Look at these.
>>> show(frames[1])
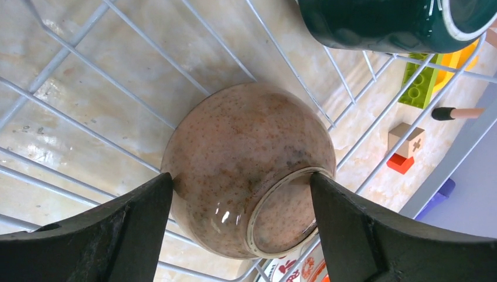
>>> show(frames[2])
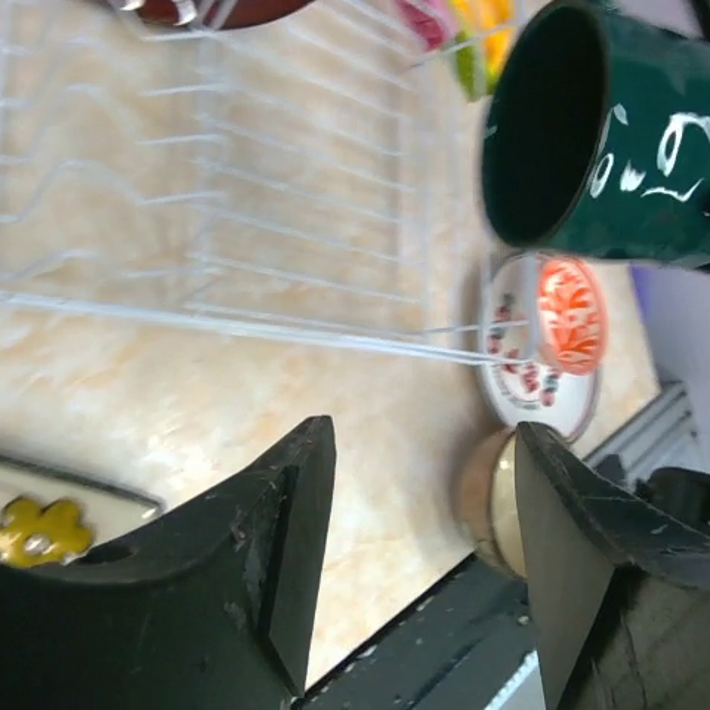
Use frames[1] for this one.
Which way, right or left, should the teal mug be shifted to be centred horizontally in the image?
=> left
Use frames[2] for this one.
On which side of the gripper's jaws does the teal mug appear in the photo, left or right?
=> right
